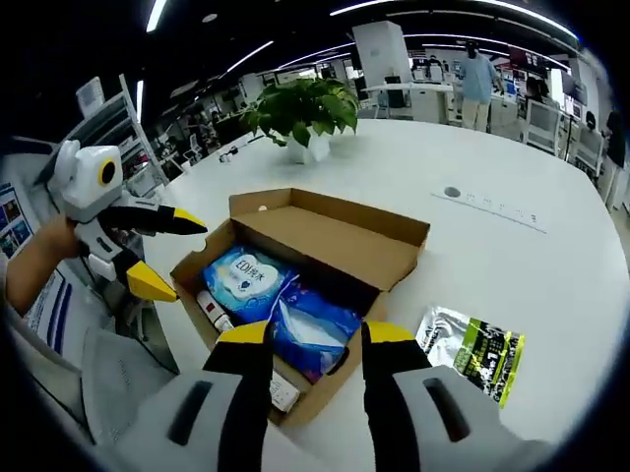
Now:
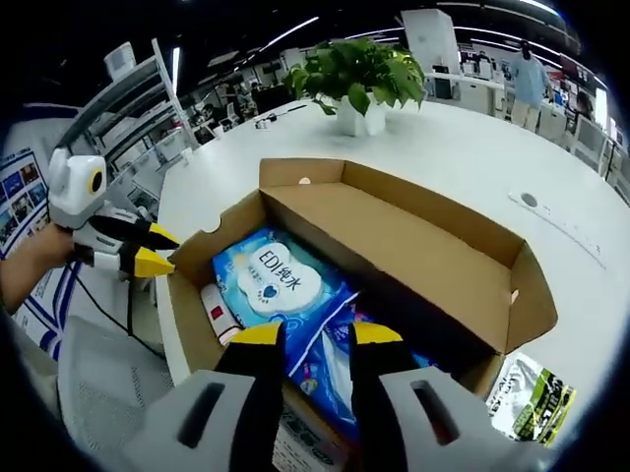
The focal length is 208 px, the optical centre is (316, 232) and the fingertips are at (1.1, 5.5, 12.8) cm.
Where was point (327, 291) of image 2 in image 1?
[282, 279]
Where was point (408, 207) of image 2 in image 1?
[340, 217]
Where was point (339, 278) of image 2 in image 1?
[287, 269]
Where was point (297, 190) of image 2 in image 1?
[258, 215]
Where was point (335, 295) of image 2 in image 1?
[285, 278]
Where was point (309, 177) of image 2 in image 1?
[265, 205]
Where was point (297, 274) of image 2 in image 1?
[262, 271]
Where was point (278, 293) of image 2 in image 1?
[250, 284]
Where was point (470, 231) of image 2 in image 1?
[388, 227]
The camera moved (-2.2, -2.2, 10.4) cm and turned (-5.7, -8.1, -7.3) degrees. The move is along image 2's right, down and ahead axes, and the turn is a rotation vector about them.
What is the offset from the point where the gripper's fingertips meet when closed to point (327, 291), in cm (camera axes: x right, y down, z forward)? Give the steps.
Match in image 1: (282, 279)
Lens distortion: small
With the camera's turn undone = (282, 279) rotated by (5.7, 8.1, 7.3) degrees = (308, 254)
Shift in y = 254 - 291 = -37 px
Pixels from centre = 254 - 232 = 22 px
Depth = (focal length * move down - pixels from centre * move ahead) / shift = (208 * (-2.2) - 22 * 10.4) / (-37) = (-457.6 - 228.8) / (-37) = -686.4 / (-37) = 18.6 cm
Right of the camera: about 1.0 cm
Down from the camera: about 5.5 cm
From the fingertips = (right, down, depth) - fingertips = (1.0, 5.5, 18.6) - (1.1, 5.5, 12.8) = (-0.1, 0.0, 5.8) cm
Would closing now pinch that exact spot? no
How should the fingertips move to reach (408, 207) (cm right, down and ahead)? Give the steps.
Match in image 1: (340, 217)
Lens distortion: too large to triangulate
Depth by eye: about 25.5 cm
Right of the camera: about 12.2 cm
Down from the camera: about -3.2 cm
From the fingertips = (right, down, depth) - fingertips = (12.2, -3.2, 25.5) - (1.1, 5.5, 12.8) = (11.1, -8.7, 12.7) cm
Would closing now pinch that exact spot? no
